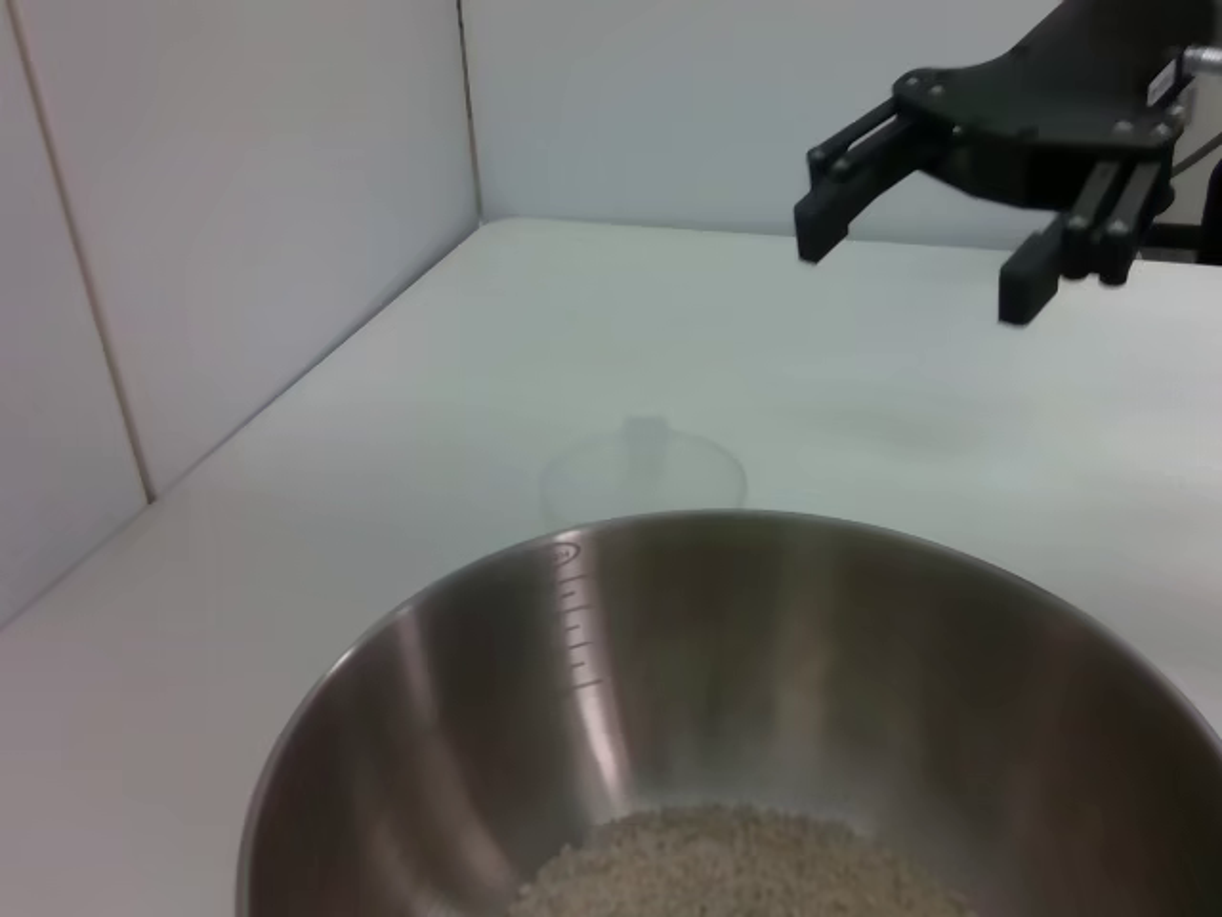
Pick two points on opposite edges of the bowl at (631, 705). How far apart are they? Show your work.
Actual span ≈ 21.9 cm
Edges: (296, 713), (1196, 713)
Apparent span = 1196 − 296 = 900 px
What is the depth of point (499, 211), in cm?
85.3
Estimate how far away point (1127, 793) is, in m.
0.300
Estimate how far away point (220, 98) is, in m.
0.558
